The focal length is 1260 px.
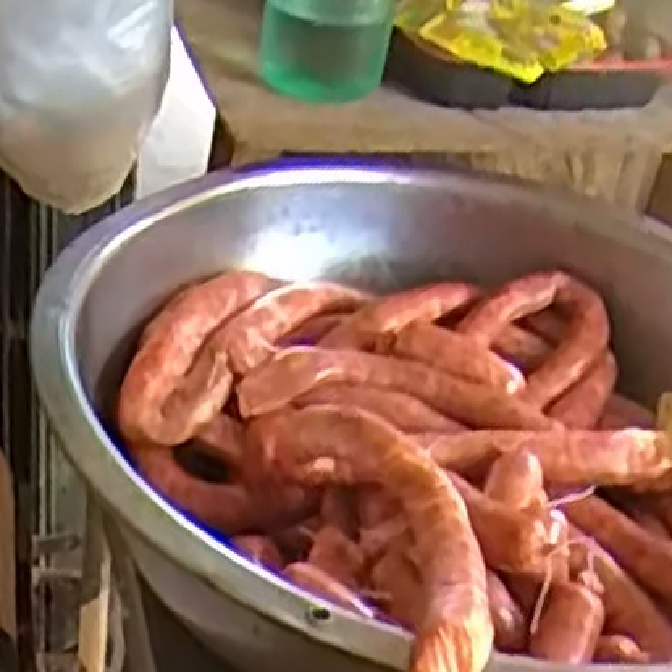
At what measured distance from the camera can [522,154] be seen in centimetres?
93.5

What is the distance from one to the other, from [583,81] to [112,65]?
1.104 feet

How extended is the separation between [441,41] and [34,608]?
0.847 metres

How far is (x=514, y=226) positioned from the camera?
850 millimetres

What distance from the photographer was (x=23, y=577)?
1.387m

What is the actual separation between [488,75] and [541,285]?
0.155m

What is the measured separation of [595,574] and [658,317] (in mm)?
296

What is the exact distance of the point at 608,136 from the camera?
37.65 inches

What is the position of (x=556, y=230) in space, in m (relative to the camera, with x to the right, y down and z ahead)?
(0.147, -0.070, 0.856)

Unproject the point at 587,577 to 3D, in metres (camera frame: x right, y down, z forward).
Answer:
(0.118, 0.114, 0.600)

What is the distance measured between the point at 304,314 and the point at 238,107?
207 mm

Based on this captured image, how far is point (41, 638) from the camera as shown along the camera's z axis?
1424 mm

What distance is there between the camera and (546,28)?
880 millimetres

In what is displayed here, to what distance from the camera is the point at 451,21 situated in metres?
0.897

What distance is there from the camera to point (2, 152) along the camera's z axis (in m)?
1.017

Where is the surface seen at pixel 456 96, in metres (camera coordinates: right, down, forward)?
(0.084, -0.168, 0.896)

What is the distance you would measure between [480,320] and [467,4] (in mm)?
233

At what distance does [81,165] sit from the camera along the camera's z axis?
1.003 metres
